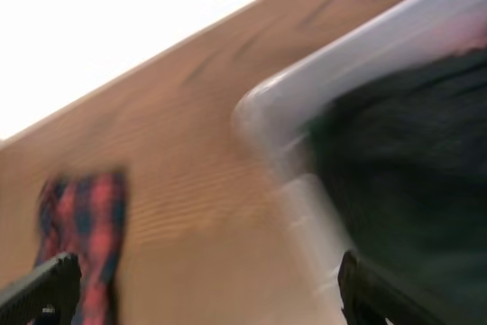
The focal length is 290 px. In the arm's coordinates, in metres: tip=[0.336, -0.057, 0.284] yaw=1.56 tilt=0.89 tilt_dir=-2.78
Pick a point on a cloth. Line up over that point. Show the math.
Cloth: at (81, 207)
Going straight down, the gripper lands at: (302, 270)
Gap right in the picture ≈ -0.324 m
Gap up in the picture ≈ 0.092 m
Picture right, in the arm's axes = (cos(yaw), sin(yaw)) = (cos(1.56), sin(1.56)) = (0.011, 1.000)
Picture up, in the arm's axes = (-sin(yaw), cos(yaw)) = (-1.000, 0.011)
Move = gap right × picture right + gap up × picture up = -0.324 × (0.011, 1.000) + 0.092 × (-1.000, 0.011) = (-0.096, -0.323) m
New position = tip + move = (0.336, -0.057) + (-0.096, -0.323) = (0.240, -0.380) m
Distance to move = √((-0.096)² + (-0.323)²) = 0.337 m
Lined up before the move (within 0.02 m)? 0.337 ≥ 0.02, so no
